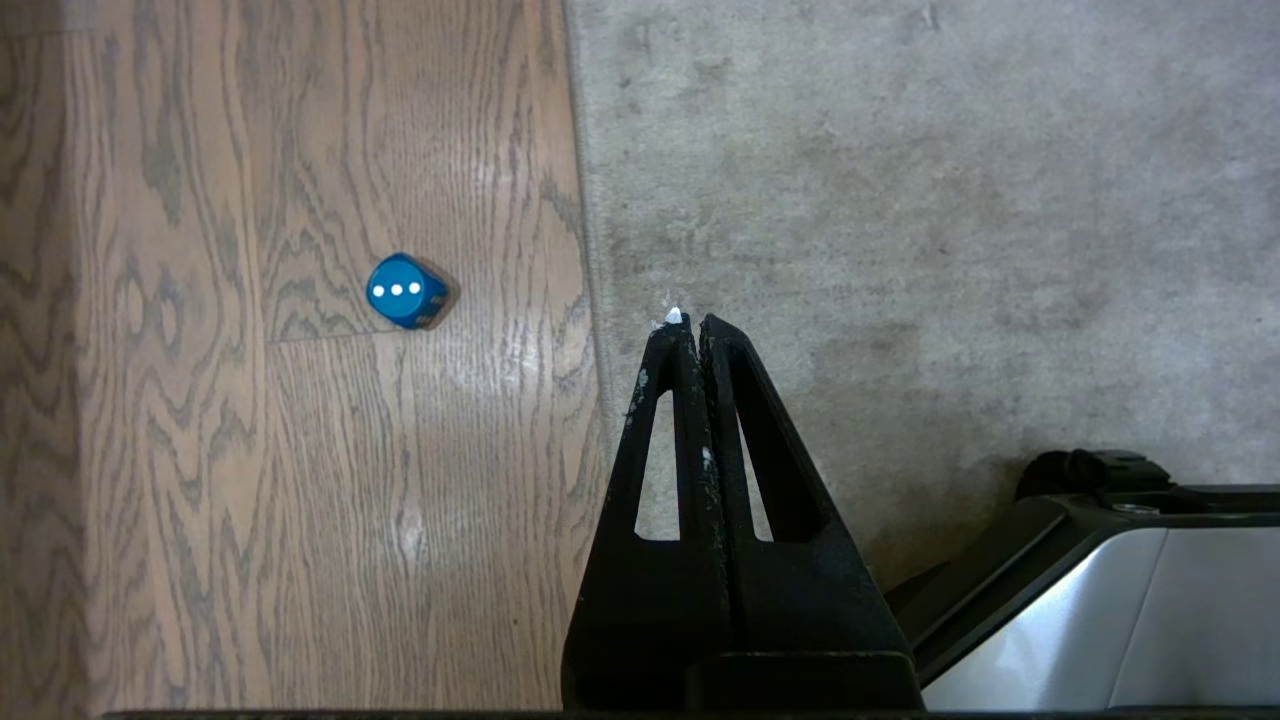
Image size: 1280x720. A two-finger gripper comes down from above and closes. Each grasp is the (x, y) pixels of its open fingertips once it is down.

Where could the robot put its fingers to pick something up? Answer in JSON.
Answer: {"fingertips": [[402, 248], [417, 340]]}

